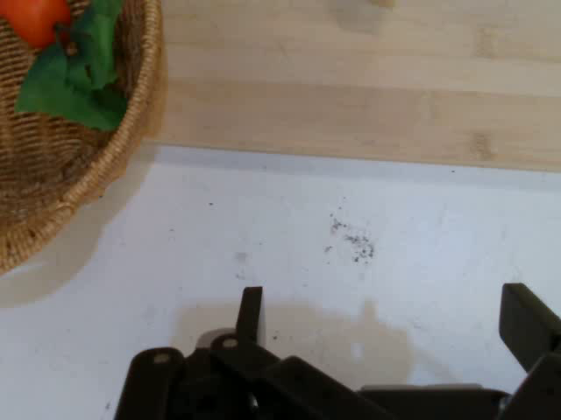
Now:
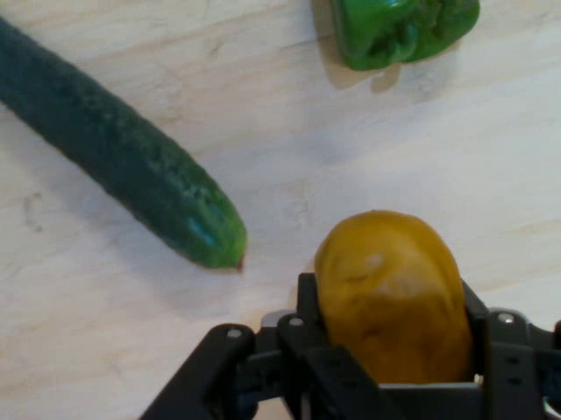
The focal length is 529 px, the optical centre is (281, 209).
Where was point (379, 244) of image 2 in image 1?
out of view
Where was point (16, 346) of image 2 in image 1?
[214, 14]
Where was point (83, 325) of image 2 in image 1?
[268, 13]
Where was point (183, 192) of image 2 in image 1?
out of view
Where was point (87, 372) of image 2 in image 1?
[262, 45]
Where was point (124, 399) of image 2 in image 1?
[284, 70]
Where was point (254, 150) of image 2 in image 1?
out of view
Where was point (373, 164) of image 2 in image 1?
out of view
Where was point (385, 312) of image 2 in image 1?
out of view
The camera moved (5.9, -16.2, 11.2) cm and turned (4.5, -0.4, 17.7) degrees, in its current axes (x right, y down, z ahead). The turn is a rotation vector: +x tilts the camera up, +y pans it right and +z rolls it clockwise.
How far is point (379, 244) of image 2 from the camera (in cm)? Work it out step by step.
Same point in image 1: out of view, so can't triangulate
Depth ≈ 15.4 cm
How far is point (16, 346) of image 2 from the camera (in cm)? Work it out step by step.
Same point in image 1: (214, 14)
Lens distortion: small
With the camera's turn undone = (214, 14) rotated by (-4.5, 0.4, -17.7) degrees = (171, 88)
Parallax in y = 88 − 346 = -258 px
Pixels from centre = 88 − 209 = -121 px
Depth = (focal length × move down − pixels from centre × move ahead) ÷ parallax = (529 × (-16.2) − (-121) × 11.2) ÷ (-258) = (-8569.8 − (-1355.2)) ÷ (-258) = -7214.6 ÷ (-258) = 28.0 cm
